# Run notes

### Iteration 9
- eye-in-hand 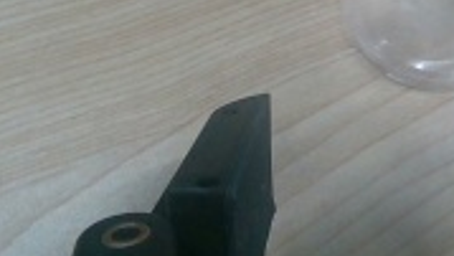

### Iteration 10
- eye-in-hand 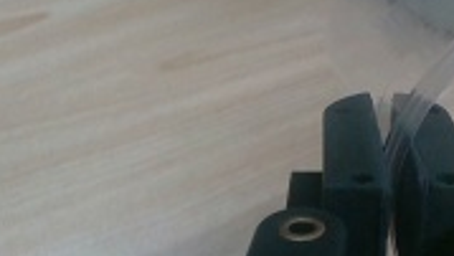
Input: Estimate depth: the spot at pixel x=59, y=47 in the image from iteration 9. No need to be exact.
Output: 153 mm
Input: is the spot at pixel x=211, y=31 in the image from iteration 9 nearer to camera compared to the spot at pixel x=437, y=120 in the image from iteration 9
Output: no
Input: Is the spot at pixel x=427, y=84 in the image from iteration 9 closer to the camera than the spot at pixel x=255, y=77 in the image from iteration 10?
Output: yes
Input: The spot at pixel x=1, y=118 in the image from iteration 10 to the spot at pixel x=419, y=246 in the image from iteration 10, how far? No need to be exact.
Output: 197 mm
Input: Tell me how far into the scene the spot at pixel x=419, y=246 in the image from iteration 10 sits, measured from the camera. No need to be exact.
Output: 78 mm
